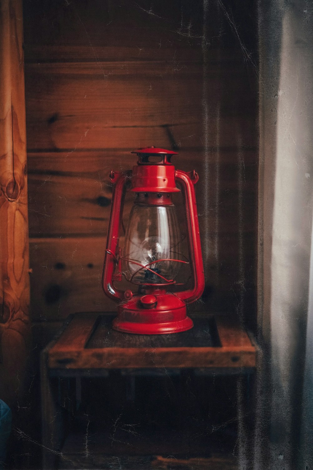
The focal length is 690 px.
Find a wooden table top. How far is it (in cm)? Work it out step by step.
Position in the image: (151, 350)
Opposite edges: (48, 346), (254, 346)
Size in the image = 254 − 48 = 206 px
Actual size ≈ 25.8 cm
Depth = focal length × actual size / size in the image = 690 × 25.8 / 206 = 86.4 cm
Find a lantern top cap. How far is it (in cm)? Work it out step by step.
Position in the image: (154, 151)
Opposite edges: (131, 152), (177, 152)
Size in the image = 177 − 131 = 46 px
Actual size ≈ 5.9 cm
Depth = focal length × actual size / size in the image = 690 × 5.9 / 46 = 88.5 cm
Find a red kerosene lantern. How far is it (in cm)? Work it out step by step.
Position in the image: (153, 247)
Opposite edges: (151, 333), (153, 147)
Size in the image = √((153 − 151)² + (333 − 147)²) = 186 px
Actual size ≈ 24.8 cm
Depth = focal length × actual size / size in the image = 690 × 24.8 / 186 = 92.0 cm
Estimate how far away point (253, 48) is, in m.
0.976
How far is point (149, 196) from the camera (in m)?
0.916
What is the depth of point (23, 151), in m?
0.988
